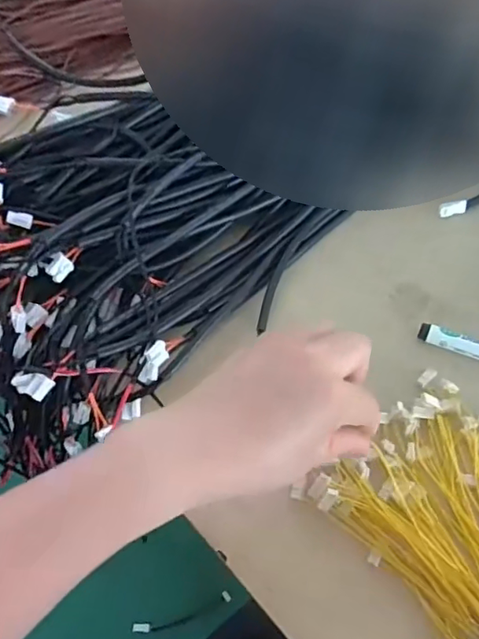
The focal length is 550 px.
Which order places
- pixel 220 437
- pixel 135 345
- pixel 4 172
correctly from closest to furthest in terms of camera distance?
1. pixel 220 437
2. pixel 135 345
3. pixel 4 172

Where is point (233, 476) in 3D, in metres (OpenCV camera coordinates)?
(-0.002, 0.075, 0.259)

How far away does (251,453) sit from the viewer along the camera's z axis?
257 millimetres

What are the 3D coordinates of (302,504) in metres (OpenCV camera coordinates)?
(0.047, 0.137, 0.394)

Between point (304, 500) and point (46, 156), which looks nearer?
point (304, 500)

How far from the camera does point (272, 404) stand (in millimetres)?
256

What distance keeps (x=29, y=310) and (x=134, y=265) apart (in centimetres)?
9.3

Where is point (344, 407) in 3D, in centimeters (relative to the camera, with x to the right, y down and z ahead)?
(5.2, 4.3, 26.5)

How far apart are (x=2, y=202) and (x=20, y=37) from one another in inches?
11.87

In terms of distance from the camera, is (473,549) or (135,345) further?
(135,345)

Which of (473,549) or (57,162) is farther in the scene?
(57,162)

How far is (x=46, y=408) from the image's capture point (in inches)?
18.04

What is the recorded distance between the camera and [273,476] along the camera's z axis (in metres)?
0.266

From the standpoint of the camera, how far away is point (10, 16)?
0.734 meters

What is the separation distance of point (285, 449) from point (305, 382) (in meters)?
0.034

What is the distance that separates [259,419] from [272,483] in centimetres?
3.8

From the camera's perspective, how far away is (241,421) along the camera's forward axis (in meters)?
0.256

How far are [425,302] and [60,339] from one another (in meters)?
0.314

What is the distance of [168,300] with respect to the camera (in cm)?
48.9

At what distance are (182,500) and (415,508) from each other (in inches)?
8.10

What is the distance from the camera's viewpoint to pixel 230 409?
0.258 m

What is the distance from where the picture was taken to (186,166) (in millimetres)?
517

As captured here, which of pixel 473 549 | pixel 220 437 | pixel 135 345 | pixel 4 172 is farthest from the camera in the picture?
pixel 4 172
